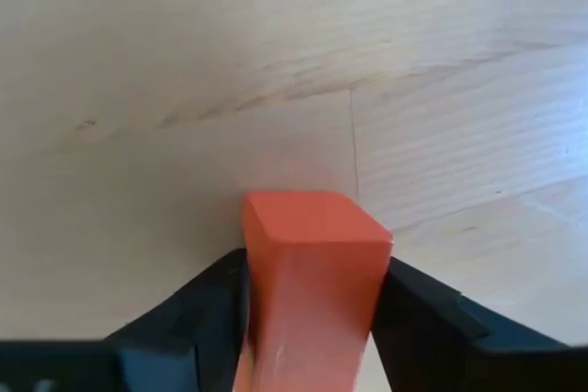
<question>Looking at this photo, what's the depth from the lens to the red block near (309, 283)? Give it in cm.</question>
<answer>8 centimetres from the camera.</answer>
